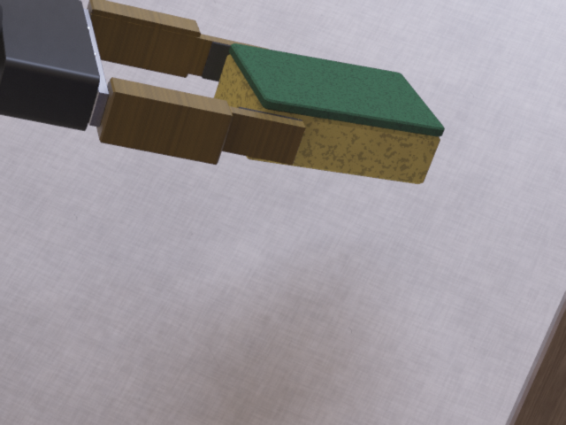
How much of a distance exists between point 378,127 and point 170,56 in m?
0.130

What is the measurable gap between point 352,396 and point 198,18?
297 millimetres

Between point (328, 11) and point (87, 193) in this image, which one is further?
point (328, 11)

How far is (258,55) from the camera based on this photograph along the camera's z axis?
0.906 m

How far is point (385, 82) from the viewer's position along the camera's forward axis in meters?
0.931

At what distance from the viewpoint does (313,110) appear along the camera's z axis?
2.837 feet

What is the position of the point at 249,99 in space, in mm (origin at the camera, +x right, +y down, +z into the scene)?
(-18, -61, 873)

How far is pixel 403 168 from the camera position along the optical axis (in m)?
0.902

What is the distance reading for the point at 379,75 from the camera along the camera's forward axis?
93.9cm

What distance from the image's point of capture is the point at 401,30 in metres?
1.073

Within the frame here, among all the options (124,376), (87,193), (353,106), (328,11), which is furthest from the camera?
(328,11)

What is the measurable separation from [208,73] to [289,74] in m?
0.059

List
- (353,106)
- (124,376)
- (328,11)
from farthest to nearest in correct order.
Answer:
(328,11)
(124,376)
(353,106)

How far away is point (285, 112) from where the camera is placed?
862mm

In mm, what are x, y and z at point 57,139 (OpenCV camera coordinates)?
(-145, -47, 1038)

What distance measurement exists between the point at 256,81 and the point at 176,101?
0.063m

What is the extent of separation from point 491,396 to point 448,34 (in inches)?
10.35

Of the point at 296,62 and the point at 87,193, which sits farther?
the point at 87,193

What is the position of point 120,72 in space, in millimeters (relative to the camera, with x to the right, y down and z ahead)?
(-107, -92, 1064)

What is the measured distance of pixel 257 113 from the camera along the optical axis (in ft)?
2.792

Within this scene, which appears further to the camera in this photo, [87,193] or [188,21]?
[87,193]

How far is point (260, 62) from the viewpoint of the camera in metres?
0.897

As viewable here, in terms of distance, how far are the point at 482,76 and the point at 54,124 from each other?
0.338 meters
